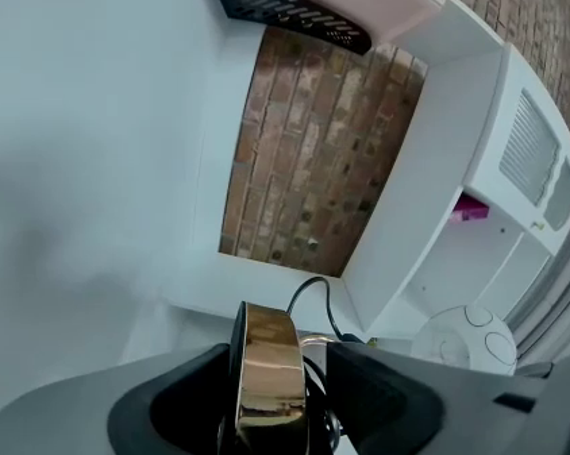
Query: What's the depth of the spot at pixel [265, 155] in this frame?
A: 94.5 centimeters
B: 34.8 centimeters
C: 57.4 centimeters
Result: C
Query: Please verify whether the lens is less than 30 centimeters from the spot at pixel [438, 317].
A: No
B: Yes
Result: A
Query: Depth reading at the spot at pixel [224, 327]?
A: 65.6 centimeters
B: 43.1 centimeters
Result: A
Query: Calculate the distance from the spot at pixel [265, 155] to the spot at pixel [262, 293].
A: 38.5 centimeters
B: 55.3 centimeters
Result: A
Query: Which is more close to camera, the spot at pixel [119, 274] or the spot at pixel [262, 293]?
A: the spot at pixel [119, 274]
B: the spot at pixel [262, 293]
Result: A
